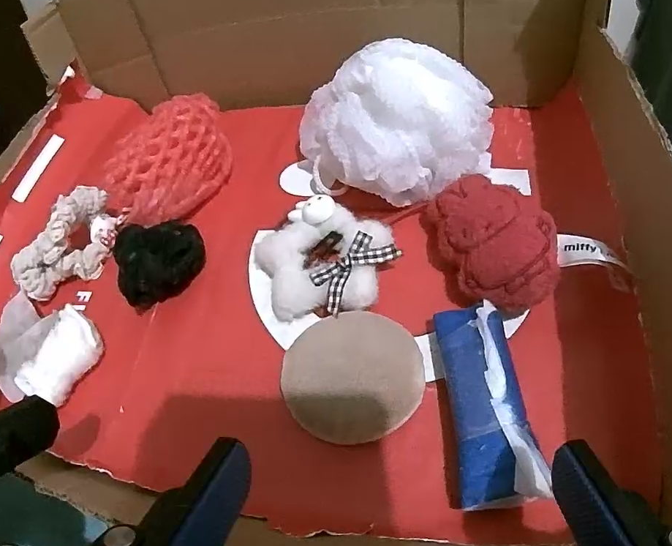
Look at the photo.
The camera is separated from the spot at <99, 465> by 16.0 cm.
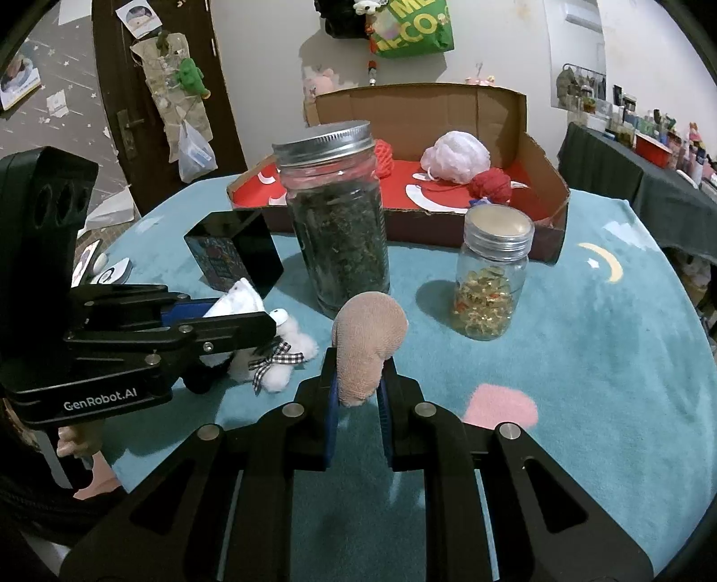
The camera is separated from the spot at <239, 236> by 19.1 cm.
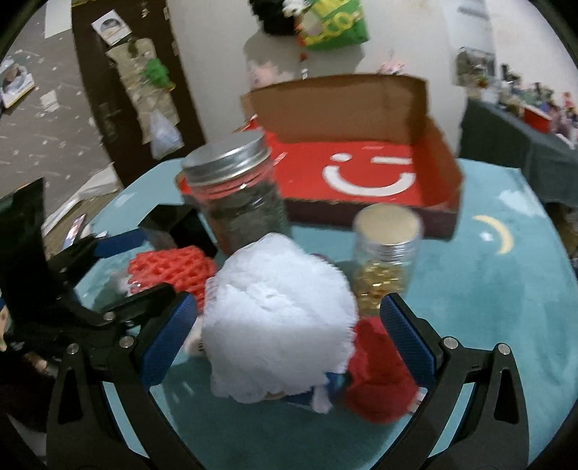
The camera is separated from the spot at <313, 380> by 8.7 cm.
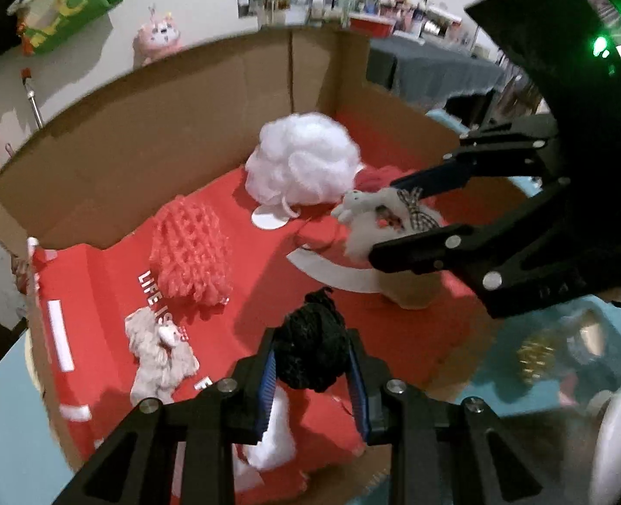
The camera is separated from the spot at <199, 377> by 14.8 cm.
